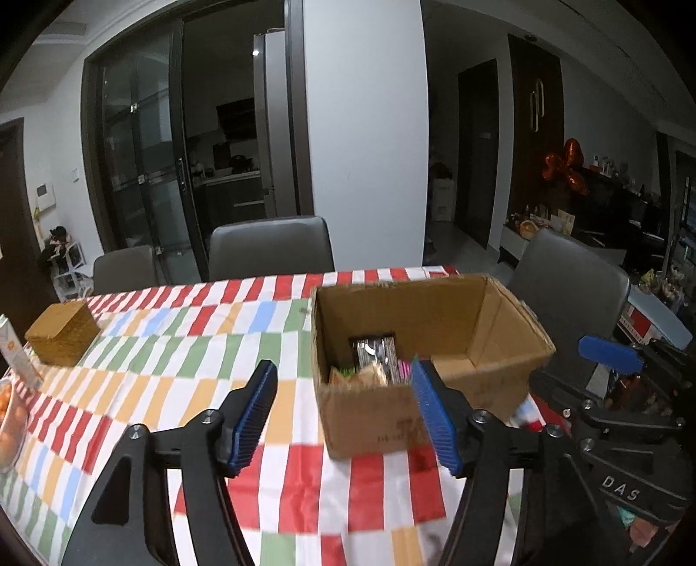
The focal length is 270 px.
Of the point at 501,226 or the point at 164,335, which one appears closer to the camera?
the point at 164,335

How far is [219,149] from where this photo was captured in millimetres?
2974

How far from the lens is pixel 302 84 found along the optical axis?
962mm

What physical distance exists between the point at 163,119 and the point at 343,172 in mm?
1152

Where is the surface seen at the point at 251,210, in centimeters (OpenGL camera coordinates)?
(-119.4, 110.0, -317.3)

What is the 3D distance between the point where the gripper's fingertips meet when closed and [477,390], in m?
0.15

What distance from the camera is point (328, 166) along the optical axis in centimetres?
120.0

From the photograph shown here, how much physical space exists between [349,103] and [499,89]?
1.89m

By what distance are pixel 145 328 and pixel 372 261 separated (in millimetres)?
1209

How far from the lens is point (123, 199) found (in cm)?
126.1

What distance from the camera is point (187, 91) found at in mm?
2303

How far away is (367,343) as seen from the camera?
0.34 m

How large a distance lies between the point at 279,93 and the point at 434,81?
294.5cm

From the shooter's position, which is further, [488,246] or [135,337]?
[488,246]

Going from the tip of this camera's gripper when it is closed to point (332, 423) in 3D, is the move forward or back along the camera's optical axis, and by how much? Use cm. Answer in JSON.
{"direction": "forward", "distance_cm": 8.2}

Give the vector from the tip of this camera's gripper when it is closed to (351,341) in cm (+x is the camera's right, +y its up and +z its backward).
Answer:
(0.9, -2.6, -21.9)

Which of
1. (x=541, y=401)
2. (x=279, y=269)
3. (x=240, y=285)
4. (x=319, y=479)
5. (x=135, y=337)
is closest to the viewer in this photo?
(x=319, y=479)

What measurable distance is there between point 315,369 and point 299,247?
0.59 meters

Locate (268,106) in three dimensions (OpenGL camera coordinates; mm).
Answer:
(-422, 1056, -1170)

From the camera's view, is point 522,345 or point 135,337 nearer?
point 522,345

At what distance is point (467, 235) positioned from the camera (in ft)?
9.76

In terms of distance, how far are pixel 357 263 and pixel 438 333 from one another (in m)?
1.16

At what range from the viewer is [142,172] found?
119.1cm

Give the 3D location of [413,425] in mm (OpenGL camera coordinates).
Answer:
(66, -123, -229)

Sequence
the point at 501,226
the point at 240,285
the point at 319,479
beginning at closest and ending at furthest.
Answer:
1. the point at 319,479
2. the point at 240,285
3. the point at 501,226

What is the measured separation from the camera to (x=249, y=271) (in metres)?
0.74

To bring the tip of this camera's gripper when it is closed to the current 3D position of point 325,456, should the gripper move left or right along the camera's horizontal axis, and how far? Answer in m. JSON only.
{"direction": "left", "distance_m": 0.022}
